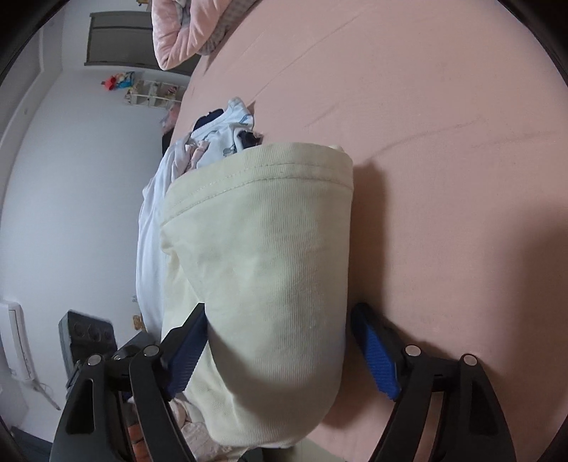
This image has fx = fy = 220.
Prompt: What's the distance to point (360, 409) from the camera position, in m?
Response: 0.096 meters

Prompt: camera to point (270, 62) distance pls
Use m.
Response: 0.213 meters

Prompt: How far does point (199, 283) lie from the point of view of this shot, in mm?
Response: 104 millimeters

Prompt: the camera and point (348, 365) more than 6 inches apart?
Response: no

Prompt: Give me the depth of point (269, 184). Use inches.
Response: 3.3 inches

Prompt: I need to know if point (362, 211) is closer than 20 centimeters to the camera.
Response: yes

